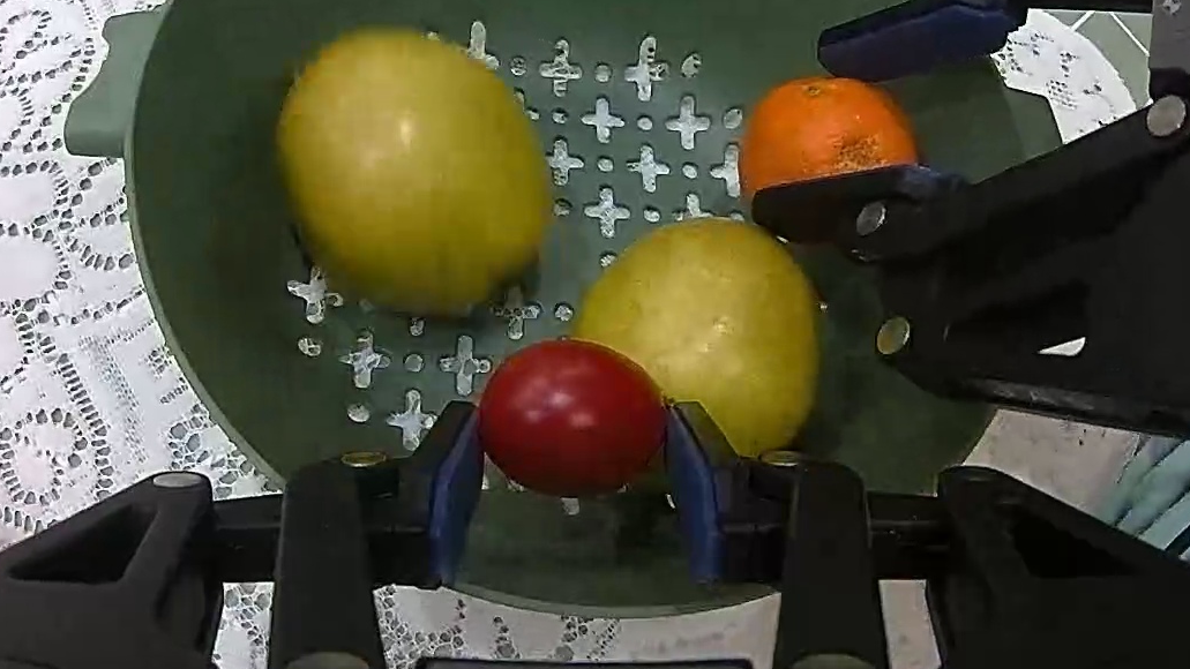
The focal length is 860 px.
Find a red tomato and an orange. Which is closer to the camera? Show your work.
Red tomato: pixel (568, 415), depth ≈ 13.9 cm
Orange: pixel (818, 123), depth ≈ 20.0 cm
Compare the depths: 13.9 < 20.0
Closer to the camera: red tomato
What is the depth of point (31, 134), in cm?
22.8
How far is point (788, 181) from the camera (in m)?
0.188
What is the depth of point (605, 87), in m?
0.271
